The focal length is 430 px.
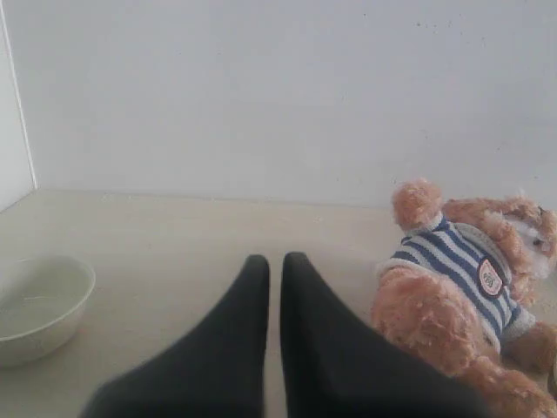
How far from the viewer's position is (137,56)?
24.57 inches

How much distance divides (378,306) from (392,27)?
422mm

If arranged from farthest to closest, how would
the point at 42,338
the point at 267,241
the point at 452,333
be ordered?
the point at 267,241 → the point at 42,338 → the point at 452,333

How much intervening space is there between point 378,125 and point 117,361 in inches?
18.30

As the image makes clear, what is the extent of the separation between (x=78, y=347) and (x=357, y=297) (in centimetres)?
28.7

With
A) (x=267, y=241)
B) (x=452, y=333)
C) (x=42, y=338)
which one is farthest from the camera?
(x=267, y=241)

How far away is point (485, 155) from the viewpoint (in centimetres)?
65.0

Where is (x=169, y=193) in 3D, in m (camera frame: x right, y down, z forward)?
(-0.181, 0.007, 0.722)

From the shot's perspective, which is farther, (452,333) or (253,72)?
(253,72)

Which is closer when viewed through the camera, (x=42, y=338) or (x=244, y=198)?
(x=42, y=338)

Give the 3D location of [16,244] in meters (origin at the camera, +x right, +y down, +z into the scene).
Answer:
(-0.345, 0.072, 0.574)

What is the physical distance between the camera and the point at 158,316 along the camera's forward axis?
0.446 metres

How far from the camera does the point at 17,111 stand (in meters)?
0.663

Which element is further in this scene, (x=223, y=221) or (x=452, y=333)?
(x=223, y=221)

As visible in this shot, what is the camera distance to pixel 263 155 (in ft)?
2.229

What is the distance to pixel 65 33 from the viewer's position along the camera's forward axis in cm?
61.8

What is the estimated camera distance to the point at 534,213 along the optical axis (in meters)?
0.432

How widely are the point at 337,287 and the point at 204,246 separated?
0.191 meters

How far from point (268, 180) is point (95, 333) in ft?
1.171

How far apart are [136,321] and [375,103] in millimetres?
434

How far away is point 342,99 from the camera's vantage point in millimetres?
633

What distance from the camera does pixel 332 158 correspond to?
0.674 m

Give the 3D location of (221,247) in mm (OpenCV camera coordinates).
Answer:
(-75, 78, 578)
